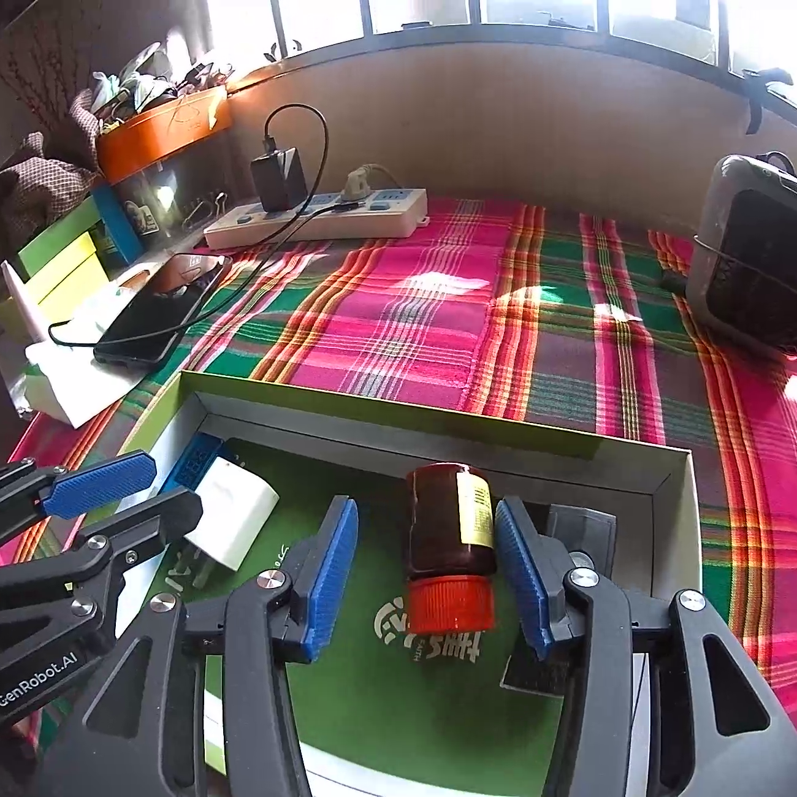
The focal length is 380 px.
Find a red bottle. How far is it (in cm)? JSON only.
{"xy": [450, 563], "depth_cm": 10.3}
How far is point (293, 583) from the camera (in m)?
0.077
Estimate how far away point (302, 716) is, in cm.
9.8
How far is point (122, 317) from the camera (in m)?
0.237
